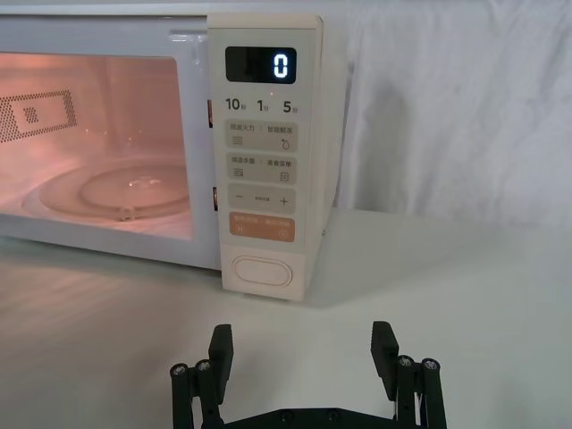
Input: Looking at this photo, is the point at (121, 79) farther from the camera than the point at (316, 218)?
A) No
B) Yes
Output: B
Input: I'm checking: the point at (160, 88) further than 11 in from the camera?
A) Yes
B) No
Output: A
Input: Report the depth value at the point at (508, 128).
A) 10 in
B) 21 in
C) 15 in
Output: B
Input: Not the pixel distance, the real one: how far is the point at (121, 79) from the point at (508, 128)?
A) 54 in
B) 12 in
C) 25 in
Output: C
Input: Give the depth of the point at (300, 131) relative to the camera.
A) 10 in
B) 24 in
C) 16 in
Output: A
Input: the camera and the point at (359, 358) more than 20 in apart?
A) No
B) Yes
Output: A
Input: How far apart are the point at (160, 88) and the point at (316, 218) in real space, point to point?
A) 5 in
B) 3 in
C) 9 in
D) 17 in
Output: D
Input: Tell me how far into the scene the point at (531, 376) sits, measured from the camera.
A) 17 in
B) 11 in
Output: B
